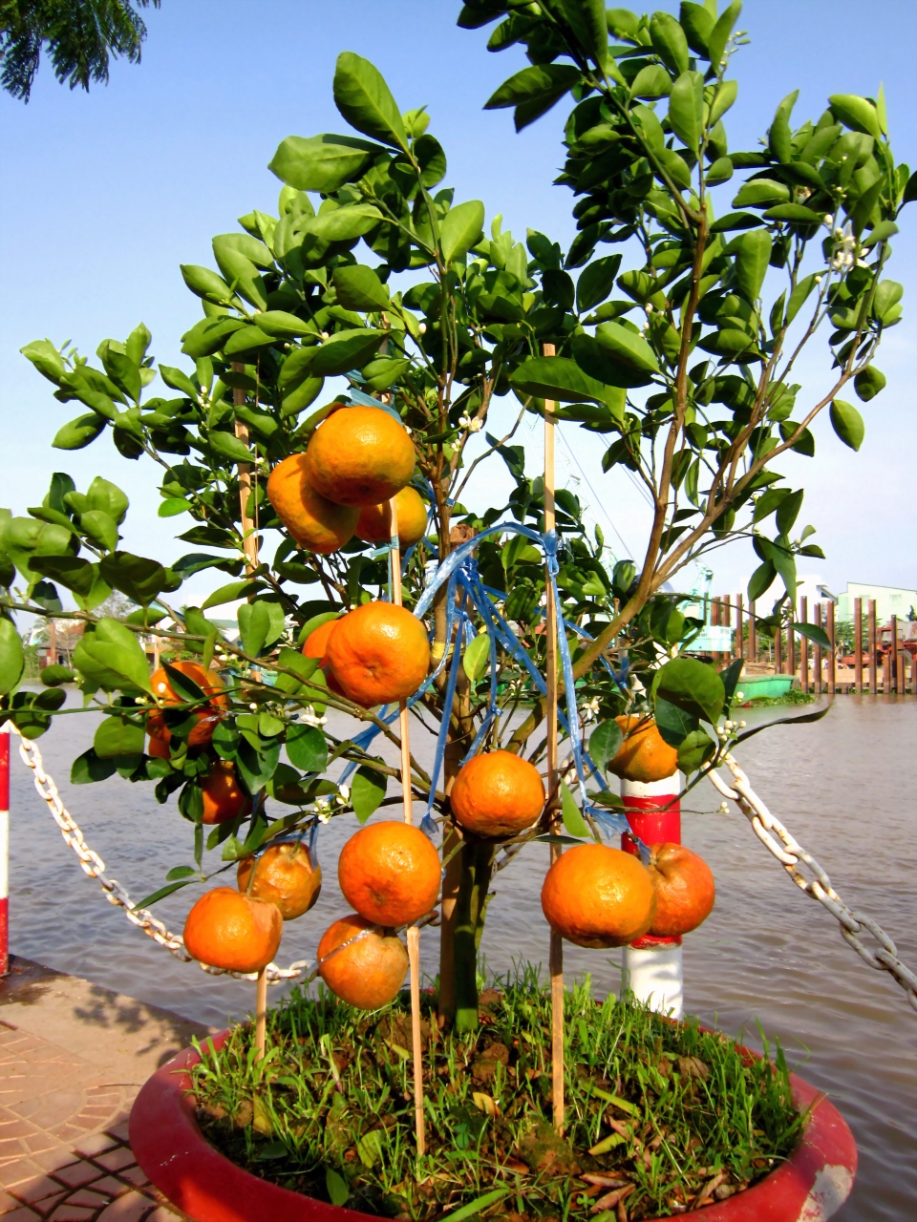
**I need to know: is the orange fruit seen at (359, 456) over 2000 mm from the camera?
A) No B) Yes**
A)

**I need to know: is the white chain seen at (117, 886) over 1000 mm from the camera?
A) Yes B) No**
A)

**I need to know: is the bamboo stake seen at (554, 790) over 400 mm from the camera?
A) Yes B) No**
A)

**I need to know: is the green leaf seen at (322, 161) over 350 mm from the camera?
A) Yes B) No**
A)

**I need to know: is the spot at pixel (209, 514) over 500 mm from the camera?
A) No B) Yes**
B)

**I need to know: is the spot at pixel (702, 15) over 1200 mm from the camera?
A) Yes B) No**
B)

